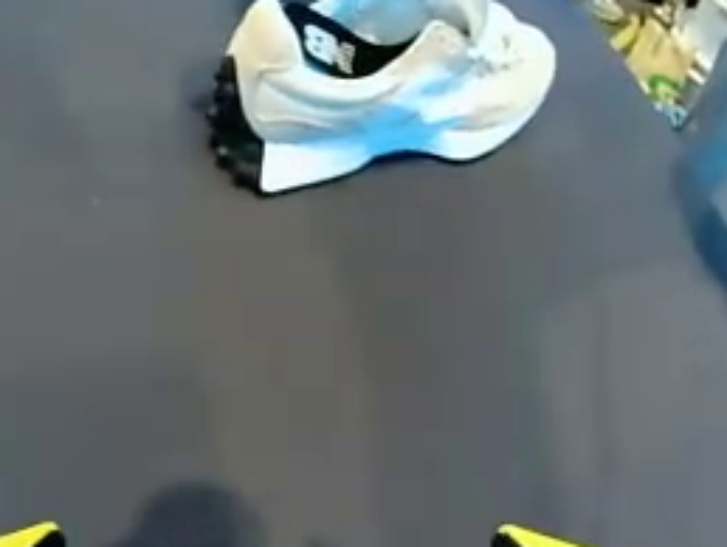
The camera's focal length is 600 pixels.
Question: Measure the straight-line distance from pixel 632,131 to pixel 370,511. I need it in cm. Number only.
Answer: 43.6

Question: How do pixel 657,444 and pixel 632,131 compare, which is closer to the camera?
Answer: pixel 657,444

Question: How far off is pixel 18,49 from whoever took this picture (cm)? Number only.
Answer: 41.4

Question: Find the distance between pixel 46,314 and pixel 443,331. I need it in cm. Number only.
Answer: 24.4

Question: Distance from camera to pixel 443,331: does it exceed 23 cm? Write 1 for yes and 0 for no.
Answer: 1

